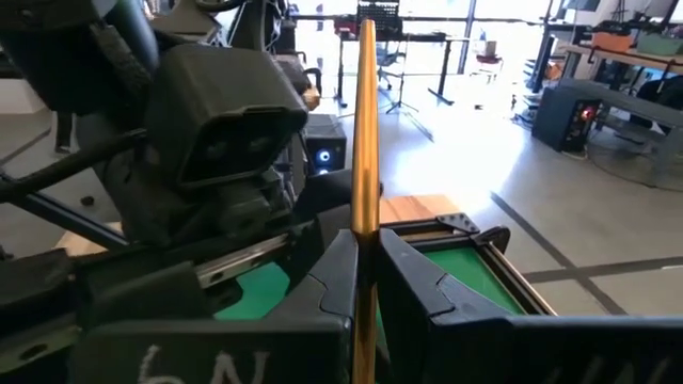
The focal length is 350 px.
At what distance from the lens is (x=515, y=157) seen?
3.249 metres

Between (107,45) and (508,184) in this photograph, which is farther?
(508,184)

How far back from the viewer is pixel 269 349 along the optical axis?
34 mm

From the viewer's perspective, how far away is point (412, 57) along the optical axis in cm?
460.5

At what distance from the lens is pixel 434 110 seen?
4.510m

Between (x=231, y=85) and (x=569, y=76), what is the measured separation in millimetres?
4394

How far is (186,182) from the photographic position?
0.137 meters

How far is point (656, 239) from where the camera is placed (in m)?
2.140

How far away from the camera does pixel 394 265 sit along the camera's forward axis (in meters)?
0.082

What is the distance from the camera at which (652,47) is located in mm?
2776

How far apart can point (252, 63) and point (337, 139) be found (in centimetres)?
202.4

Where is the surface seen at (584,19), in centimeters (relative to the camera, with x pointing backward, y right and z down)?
(-381.1, 270.0, -191.1)

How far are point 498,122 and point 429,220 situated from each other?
400.6 cm

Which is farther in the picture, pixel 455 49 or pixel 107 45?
pixel 455 49

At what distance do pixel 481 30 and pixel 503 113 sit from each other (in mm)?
1105

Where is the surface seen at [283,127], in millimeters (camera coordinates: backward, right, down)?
(-143, -23, -27)

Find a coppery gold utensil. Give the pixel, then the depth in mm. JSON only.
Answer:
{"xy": [365, 128], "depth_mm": 109}

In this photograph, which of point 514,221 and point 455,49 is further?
point 455,49
